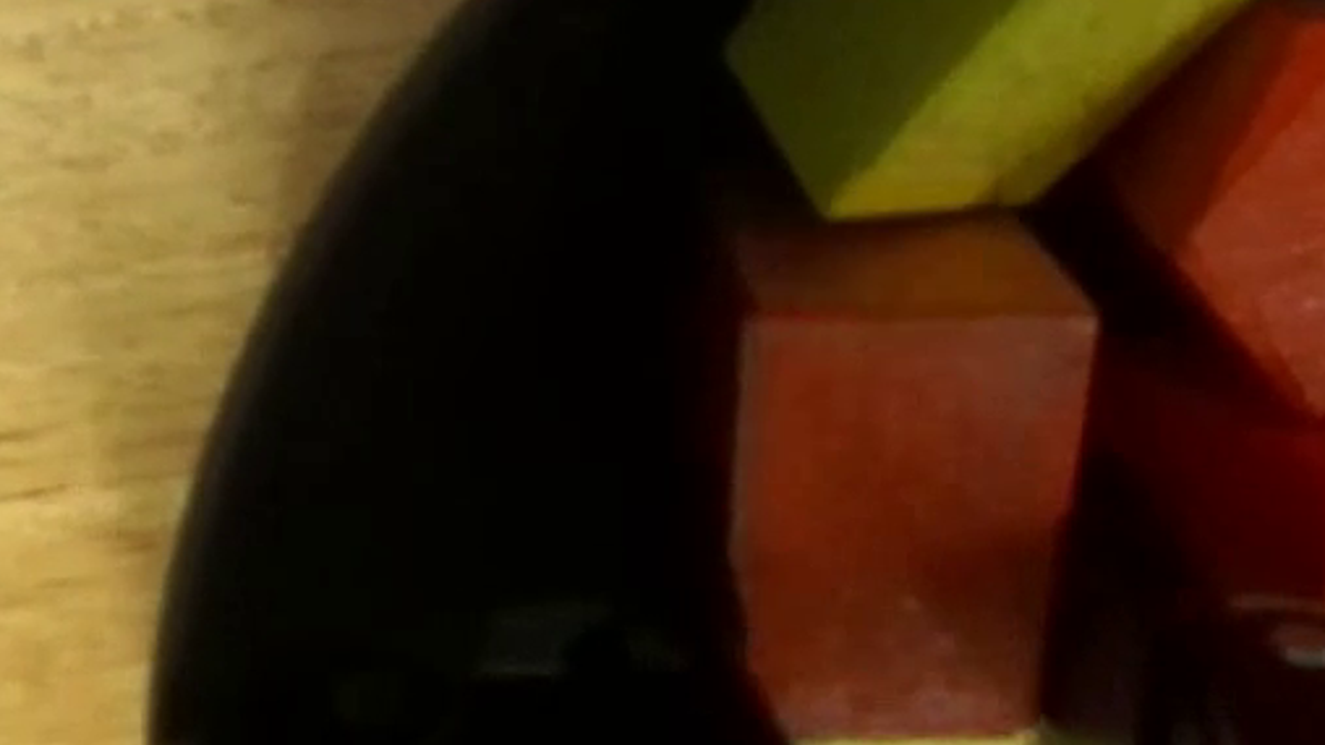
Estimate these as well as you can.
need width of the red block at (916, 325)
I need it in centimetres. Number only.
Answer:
2.7
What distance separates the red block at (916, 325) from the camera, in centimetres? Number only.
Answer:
14.3
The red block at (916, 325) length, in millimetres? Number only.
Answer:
41
